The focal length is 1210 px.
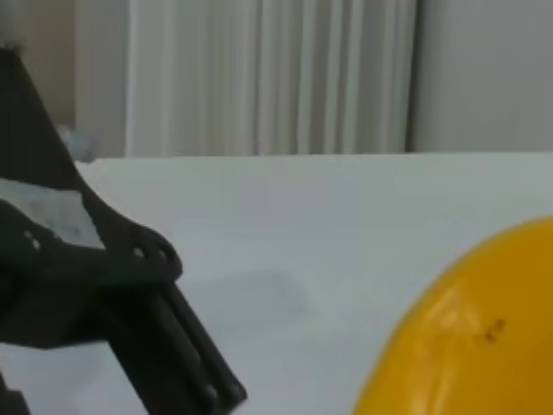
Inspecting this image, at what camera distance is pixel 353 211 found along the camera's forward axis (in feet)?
2.036

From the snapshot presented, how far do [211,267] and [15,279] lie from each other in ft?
0.895

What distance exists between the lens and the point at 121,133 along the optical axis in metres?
1.772

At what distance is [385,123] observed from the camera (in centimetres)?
190.6

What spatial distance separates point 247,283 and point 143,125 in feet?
3.971

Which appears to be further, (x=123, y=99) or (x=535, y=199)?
(x=123, y=99)

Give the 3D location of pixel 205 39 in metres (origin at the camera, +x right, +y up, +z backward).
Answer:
(-0.101, 0.242, -1.729)

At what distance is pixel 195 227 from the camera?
1.943ft

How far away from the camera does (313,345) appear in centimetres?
49.4

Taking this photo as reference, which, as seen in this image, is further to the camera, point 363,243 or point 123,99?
point 123,99

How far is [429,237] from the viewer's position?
23.42 inches

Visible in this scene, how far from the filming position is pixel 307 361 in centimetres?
48.3

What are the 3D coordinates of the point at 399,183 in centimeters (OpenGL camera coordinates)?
(6.6, 1.3, -65.8)

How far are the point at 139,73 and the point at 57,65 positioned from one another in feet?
1.254

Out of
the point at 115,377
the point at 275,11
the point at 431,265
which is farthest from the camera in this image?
the point at 275,11

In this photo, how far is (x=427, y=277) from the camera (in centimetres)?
55.6

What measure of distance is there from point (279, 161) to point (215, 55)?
1.085 metres
